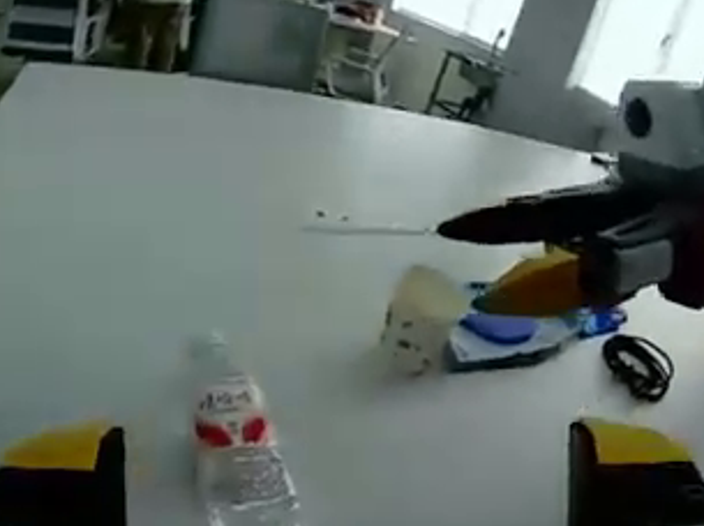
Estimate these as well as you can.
Q: depth from camera for point 248,423
I need it in centimetres. Number only.
A: 27.4
Q: How far away from the viewer does point 24,243 sit? I need it in centimetres. Number only.
A: 40.0
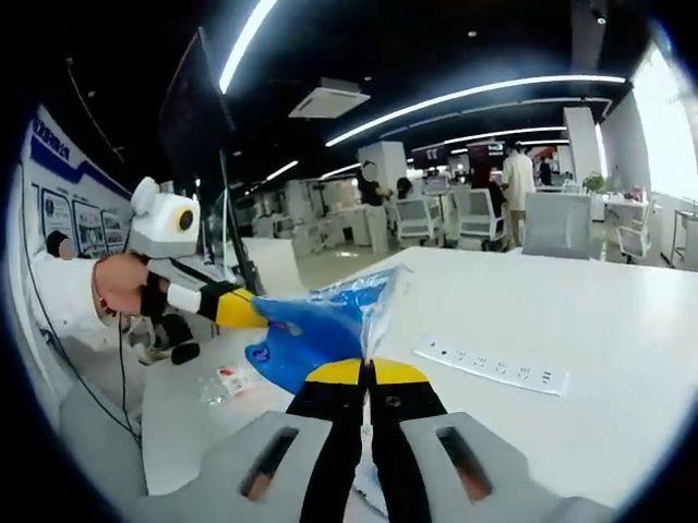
Q: depth from camera for point 524,108
I need it in centimetres. Number only.
A: 336.6
Q: How far away from the viewer does point 471,190 sit? I need it in centimetres. Number only.
A: 222.5
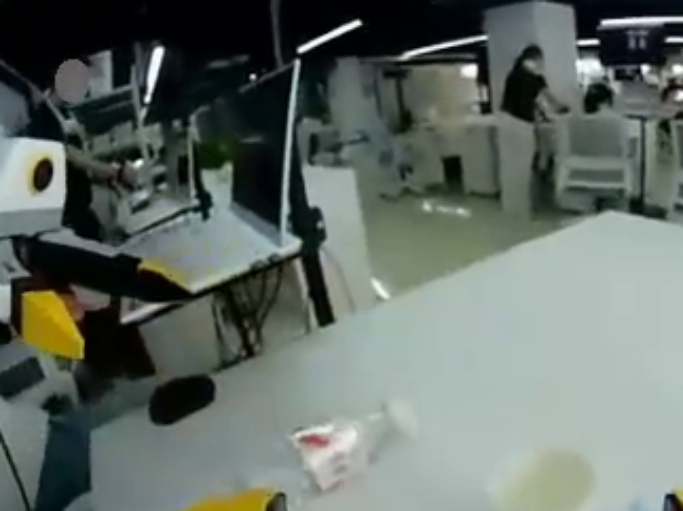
Q: depth from camera for point 624,330
I need it in centimetres. Number only.
A: 49.2
Q: How far away from the viewer does point 394,385 sit? I need it in centimetres. Number only.
A: 50.5
